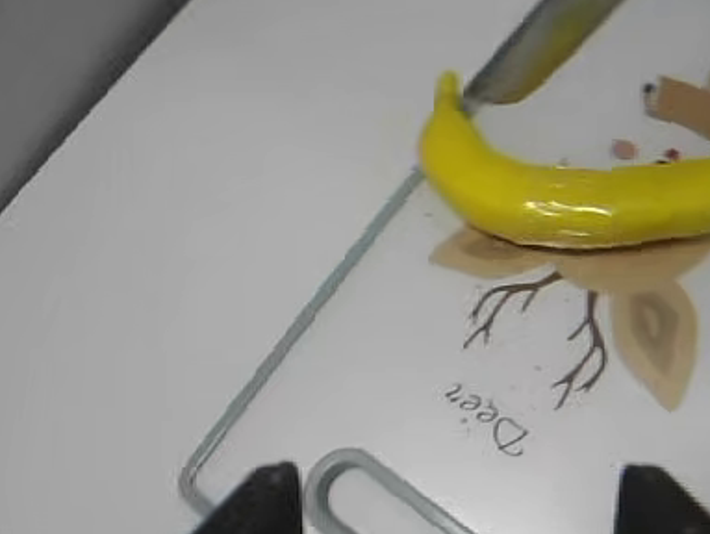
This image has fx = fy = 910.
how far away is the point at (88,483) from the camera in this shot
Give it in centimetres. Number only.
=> 46.6
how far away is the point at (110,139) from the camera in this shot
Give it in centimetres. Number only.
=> 55.2
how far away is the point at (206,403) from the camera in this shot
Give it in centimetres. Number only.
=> 46.2
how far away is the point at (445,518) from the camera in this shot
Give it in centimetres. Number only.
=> 39.3
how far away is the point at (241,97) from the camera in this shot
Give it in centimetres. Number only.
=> 53.4
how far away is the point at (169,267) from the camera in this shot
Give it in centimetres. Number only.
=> 50.2
